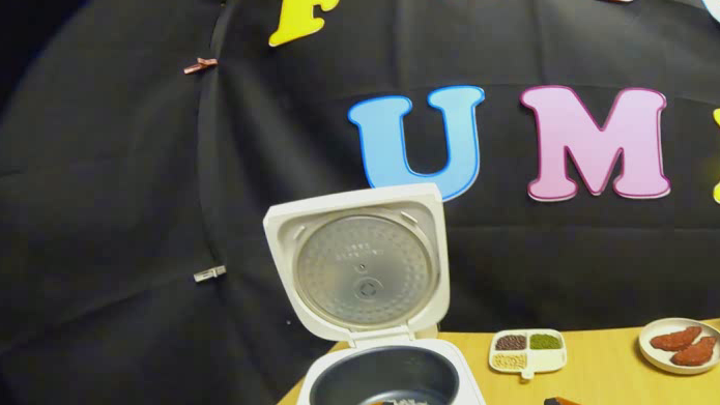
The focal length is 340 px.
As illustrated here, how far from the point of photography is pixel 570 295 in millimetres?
650

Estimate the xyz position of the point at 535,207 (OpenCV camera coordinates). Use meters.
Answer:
(0.394, 0.004, 0.679)

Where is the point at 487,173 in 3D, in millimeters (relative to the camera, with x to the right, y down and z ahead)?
(285, -82, 716)

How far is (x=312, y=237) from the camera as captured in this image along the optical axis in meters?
0.45

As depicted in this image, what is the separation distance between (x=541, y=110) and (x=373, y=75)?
1.374 feet

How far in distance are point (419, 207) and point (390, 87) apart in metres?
0.49

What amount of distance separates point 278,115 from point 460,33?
1.748ft

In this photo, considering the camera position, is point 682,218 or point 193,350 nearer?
point 682,218

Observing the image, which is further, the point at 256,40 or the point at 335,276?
the point at 256,40

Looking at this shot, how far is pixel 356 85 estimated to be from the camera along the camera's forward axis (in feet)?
2.67

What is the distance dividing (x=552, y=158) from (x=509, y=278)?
0.34m

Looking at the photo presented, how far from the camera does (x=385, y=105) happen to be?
0.79m

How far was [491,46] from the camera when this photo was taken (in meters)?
0.68

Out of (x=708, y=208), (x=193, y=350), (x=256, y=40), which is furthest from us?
(x=256, y=40)

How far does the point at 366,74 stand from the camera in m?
0.80

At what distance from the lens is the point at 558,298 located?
0.66 m

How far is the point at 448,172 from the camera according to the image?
0.75 m

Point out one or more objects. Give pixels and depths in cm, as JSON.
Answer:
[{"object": "divided dish", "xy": [528, 352], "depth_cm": 53.1}]
